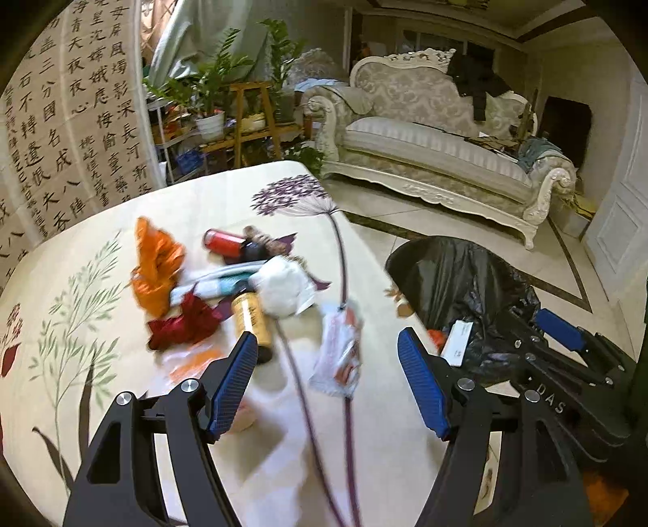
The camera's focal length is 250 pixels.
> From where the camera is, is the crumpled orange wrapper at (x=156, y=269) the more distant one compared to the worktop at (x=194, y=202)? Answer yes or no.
no
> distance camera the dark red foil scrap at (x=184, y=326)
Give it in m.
0.156 metres
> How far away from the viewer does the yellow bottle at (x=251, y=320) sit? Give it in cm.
16.7 centimetres
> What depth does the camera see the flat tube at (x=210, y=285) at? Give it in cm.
20.2 centimetres
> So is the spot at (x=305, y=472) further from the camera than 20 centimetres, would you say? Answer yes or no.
no
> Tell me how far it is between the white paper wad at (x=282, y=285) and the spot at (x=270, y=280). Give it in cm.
0.9 centimetres
